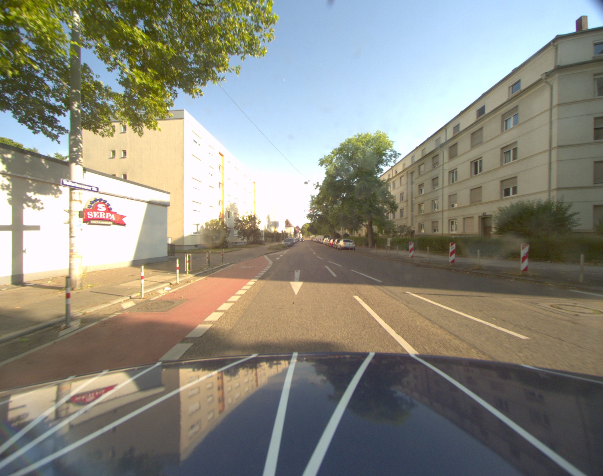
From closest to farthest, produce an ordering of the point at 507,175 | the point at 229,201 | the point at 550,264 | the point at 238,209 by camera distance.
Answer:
1. the point at 550,264
2. the point at 507,175
3. the point at 229,201
4. the point at 238,209

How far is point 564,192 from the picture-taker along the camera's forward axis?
16.7 metres

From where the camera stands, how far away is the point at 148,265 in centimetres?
1272

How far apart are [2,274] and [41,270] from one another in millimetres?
995

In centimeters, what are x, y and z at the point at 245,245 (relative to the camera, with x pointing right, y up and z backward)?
(-990, -133, -3942)

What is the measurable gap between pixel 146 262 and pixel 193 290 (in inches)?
281

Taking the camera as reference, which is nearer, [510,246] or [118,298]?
[118,298]

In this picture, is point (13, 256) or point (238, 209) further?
point (238, 209)

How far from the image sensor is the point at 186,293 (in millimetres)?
7250

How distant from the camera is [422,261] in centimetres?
1507

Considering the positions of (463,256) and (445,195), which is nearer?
(463,256)

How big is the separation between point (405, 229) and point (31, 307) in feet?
124

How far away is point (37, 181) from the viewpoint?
7602mm

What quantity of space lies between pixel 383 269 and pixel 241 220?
29.6 meters

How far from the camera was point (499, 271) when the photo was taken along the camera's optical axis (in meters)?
10.8

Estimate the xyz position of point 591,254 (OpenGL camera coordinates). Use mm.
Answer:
(14217, -793, -11550)

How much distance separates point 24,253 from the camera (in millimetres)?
7317

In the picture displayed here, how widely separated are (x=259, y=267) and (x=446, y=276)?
368 inches

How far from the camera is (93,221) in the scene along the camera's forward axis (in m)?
9.48

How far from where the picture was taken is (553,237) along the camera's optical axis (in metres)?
12.8

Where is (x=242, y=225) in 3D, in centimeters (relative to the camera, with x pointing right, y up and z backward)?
(-990, 195, -3699)

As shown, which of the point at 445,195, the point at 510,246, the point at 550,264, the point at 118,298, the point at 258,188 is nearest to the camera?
the point at 118,298

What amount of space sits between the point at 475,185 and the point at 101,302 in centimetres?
3094
